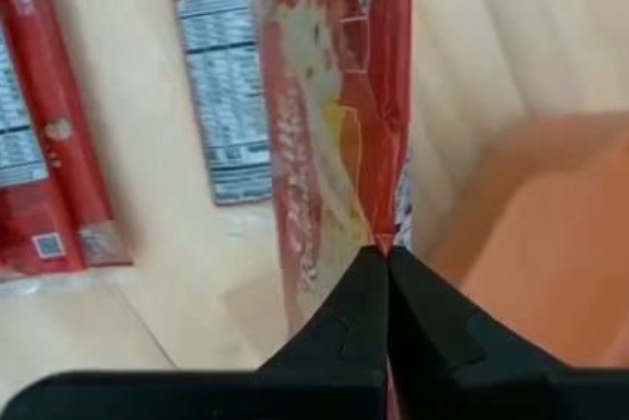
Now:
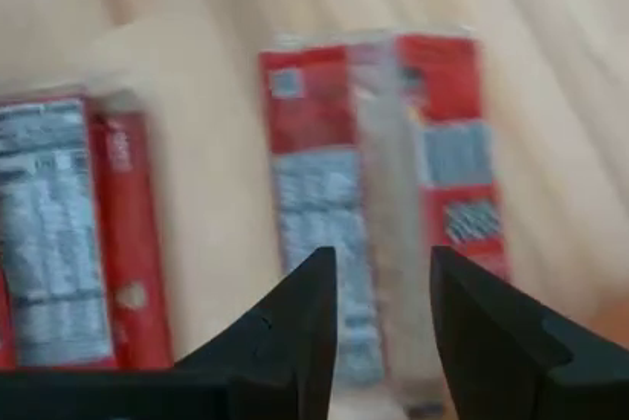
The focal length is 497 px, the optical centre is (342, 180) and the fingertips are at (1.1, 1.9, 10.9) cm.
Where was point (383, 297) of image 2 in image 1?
[282, 125]
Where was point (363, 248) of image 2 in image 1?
[261, 83]
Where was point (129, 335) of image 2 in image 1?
[60, 161]
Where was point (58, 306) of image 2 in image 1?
out of view
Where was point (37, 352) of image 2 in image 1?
out of view
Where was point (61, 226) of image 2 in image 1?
out of view
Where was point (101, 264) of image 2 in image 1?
[24, 103]
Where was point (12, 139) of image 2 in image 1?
out of view
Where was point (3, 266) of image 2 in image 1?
out of view
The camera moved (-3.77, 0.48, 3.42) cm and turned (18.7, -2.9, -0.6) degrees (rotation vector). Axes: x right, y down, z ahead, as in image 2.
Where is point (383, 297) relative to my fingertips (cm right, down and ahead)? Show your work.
Same point in image 1: (282, 125)
Lens distortion: small
Corrected for the turn = (282, 125) rotated by (-18.7, 2.9, 0.6) degrees = (307, 289)
Parallax in x = 307 − 383 = -76 px
Pixels from centre = 307 − 342 = -35 px
Depth = (focal length × move right − pixels from centre × move ahead) / parallax = (497 × (-3.77) − (-35) × 3.42) / (-76) = (-1873.69 − (-119.7)) / (-76) = -1753.99 / (-76) = 23.1 cm
Right of the camera = (x − centre x) × depth / focal length = (383 − 342) × 23.1 / 497 = 1.9 cm
Down from the camera = (y − centre y) × depth / focal length = (297 − 180) × 23.1 / 497 = 5.4 cm
Offset = (right, down, depth) − fingertips = (1.9, 5.4, 23.1) − (1.1, 1.9, 10.9) = (0.8, 3.5, 12.2) cm
Between the fingers? no
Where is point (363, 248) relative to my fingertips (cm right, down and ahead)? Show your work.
Same point in image 1: (261, 83)
Lens distortion: small
Corrected for the turn = (261, 83) rotated by (-18.7, 2.9, 0.6) degrees = (288, 246)
Parallax in x = 288 − 363 = -75 px
Pixels from centre = 288 − 342 = -54 px
Depth = (focal length × move right − pixels from centre × move ahead) / parallax = (497 × (-3.77) − (-54) × 3.42) / (-75) = (-1873.69 − (-184.68)) / (-75) = -1689.01 / (-75) = 22.5 cm
Right of the camera = (x − centre x) × depth / focal length = (363 − 342) × 22.5 / 497 = 1.0 cm
Down from the camera = (y − centre y) × depth / focal length = (248 − 180) × 22.5 / 497 = 3.1 cm
Offset = (right, down, depth) − fingertips = (1.0, 3.1, 22.5) − (1.1, 1.9, 10.9) = (-0.1, 1.2, 11.6) cm
Between the fingers? no
